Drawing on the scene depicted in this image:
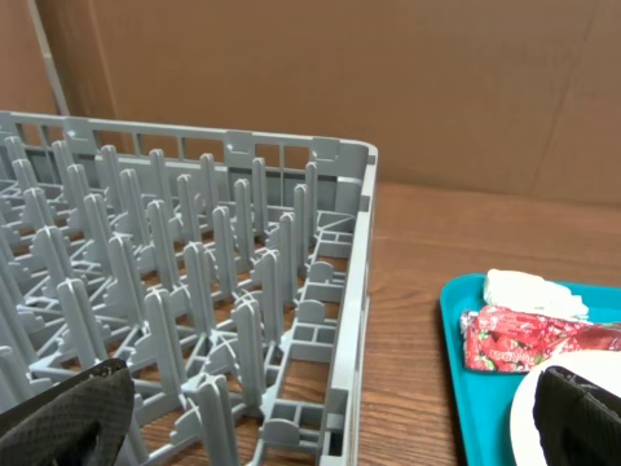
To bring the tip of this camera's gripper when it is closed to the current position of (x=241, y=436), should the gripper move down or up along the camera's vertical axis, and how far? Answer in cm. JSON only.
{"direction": "down", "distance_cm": 9.3}

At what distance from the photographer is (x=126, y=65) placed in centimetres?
61.0

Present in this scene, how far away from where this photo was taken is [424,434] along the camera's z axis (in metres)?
0.27

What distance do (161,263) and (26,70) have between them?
1.543ft

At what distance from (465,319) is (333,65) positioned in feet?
1.21

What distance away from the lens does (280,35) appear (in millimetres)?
546

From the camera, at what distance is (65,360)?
293mm

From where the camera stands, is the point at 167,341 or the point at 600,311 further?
the point at 600,311

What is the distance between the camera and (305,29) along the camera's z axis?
0.53 m

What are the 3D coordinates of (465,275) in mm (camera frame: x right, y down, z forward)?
(143, 39, 381)

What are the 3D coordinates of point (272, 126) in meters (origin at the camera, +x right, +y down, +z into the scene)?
(-0.054, -0.154, 0.611)

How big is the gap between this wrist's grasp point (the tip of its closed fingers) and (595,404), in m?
0.05

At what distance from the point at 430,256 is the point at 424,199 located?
14.4cm

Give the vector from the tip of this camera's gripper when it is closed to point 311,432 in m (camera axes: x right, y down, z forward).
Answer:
(-0.004, 0.088, 0.161)

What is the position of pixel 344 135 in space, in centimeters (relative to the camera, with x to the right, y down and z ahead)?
(4.9, -13.8, 59.5)

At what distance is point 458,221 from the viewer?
0.52 m

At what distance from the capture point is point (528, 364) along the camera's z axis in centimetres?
30.2

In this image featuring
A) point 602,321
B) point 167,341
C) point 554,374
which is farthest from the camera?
point 602,321

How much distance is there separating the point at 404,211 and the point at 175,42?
385 millimetres

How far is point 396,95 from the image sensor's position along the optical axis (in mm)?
551

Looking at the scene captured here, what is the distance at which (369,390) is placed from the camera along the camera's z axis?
0.30m

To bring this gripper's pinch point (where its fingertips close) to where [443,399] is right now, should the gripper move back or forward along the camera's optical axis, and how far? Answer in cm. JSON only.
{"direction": "forward", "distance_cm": 19.5}

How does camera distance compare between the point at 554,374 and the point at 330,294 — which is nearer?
the point at 554,374

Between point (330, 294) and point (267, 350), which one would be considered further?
point (330, 294)

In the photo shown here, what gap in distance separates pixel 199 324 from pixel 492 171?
0.45 metres

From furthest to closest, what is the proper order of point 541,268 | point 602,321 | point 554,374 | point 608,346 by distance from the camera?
point 541,268, point 602,321, point 608,346, point 554,374

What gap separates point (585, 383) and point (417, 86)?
1.699 ft
